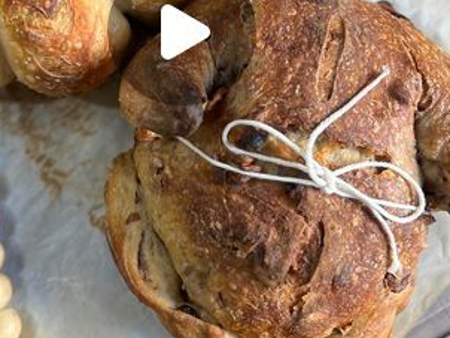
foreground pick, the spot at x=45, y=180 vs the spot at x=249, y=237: the spot at x=249, y=237
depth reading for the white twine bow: 72.7 centimeters
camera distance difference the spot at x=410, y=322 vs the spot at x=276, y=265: 11.4 centimeters
